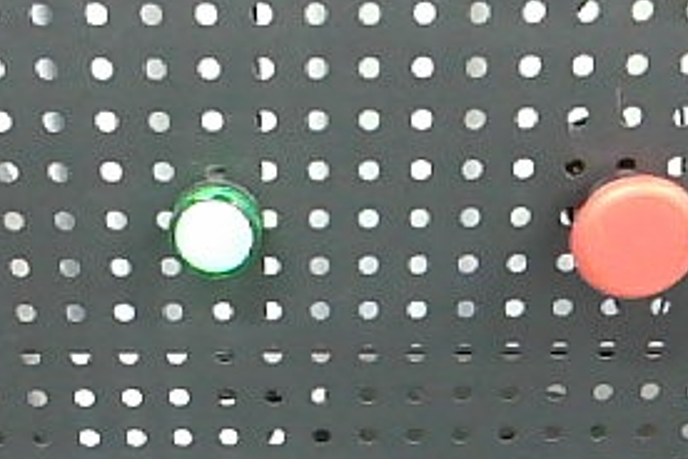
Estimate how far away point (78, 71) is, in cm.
36.1
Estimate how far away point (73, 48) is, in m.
0.359
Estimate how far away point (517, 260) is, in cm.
39.0
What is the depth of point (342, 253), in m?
0.388
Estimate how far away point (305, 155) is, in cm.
37.4
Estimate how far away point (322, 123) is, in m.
0.371
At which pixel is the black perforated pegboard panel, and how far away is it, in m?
(215, 347), 0.403 m
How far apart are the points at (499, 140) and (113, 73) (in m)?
0.117
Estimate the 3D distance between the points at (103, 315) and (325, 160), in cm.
8.8
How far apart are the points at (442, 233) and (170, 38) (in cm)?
10.2
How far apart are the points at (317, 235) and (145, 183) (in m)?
0.056
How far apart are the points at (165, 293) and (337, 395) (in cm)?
6.7
